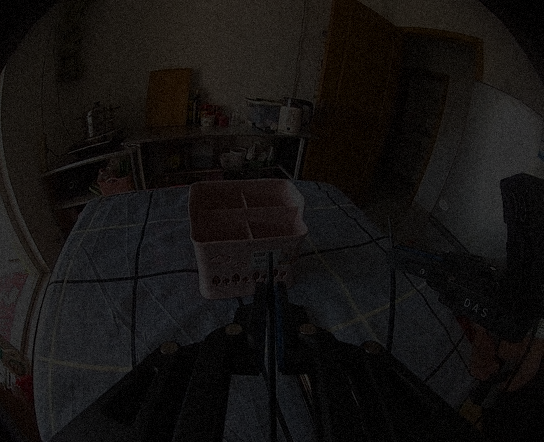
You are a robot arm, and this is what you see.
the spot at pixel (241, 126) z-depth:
128.0 cm
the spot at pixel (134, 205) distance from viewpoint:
44.2 cm
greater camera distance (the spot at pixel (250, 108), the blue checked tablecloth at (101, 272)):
the spot at pixel (250, 108)
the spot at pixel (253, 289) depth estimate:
30.5 cm
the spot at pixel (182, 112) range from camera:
116.9 cm
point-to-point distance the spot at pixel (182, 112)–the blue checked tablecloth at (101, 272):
130.2 cm
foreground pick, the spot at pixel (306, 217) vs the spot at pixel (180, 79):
the spot at pixel (306, 217)
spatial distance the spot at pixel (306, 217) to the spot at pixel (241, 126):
108.2 cm
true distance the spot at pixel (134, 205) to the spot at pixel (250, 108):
119.4 cm
